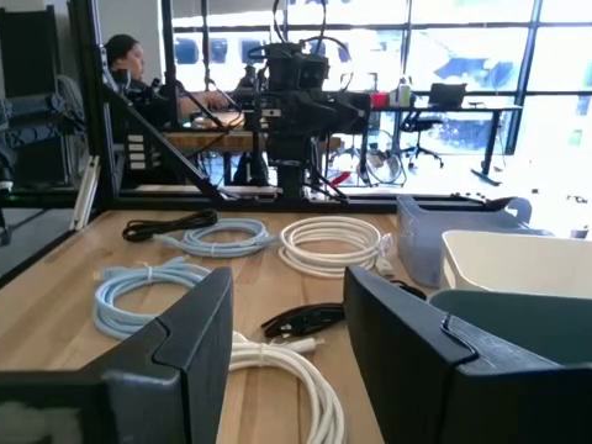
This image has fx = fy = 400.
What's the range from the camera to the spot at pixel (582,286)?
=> Roughly 17.7 inches.
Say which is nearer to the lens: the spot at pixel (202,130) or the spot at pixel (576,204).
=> The spot at pixel (202,130).
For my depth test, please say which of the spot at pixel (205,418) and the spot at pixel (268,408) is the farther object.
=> The spot at pixel (268,408).
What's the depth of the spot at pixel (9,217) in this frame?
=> Roughly 114.8 inches.
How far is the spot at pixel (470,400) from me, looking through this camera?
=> Roughly 2.4 inches.
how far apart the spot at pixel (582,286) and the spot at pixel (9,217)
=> Roughly 139.4 inches.
